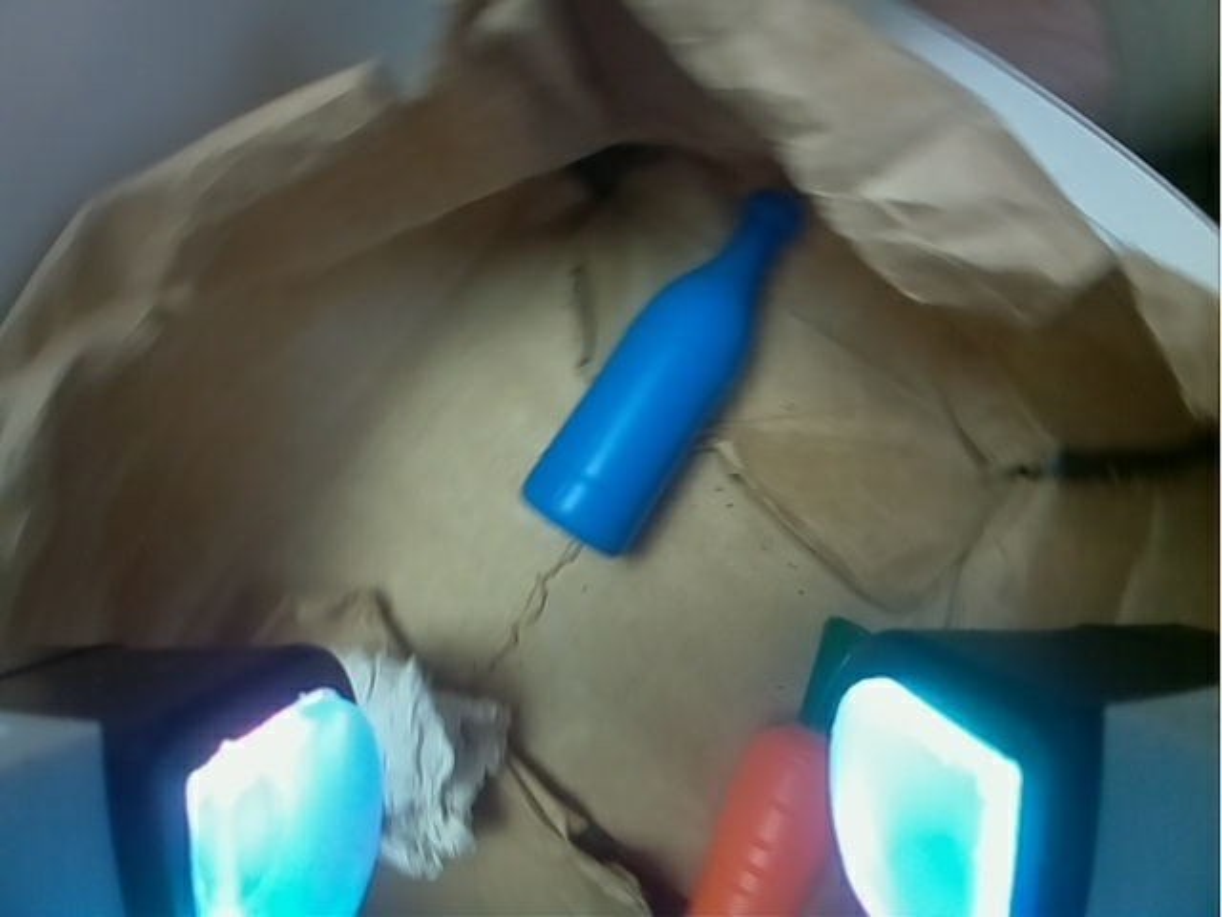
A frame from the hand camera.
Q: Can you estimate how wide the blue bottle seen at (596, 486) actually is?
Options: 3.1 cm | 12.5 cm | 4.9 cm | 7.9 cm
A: 3.1 cm
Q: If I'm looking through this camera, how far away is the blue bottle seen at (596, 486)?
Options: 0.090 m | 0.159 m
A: 0.159 m
